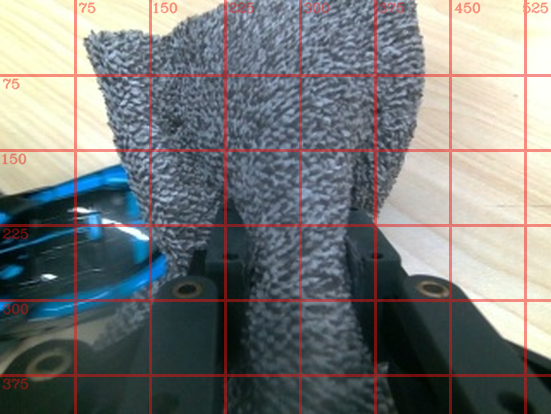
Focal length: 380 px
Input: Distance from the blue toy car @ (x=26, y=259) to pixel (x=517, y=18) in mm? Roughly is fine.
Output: 270 mm
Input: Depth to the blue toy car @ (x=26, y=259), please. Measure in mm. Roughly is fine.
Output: 149 mm
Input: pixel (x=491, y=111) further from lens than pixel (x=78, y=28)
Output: no
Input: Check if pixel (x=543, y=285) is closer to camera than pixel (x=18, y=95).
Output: yes
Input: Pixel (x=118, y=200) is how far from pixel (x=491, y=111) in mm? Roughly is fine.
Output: 185 mm
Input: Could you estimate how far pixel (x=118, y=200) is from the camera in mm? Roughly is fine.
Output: 162 mm
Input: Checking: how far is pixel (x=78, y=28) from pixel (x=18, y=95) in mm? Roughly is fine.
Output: 58 mm
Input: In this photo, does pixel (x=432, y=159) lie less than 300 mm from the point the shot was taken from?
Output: yes
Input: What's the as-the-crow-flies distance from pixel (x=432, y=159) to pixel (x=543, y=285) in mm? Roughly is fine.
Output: 71 mm
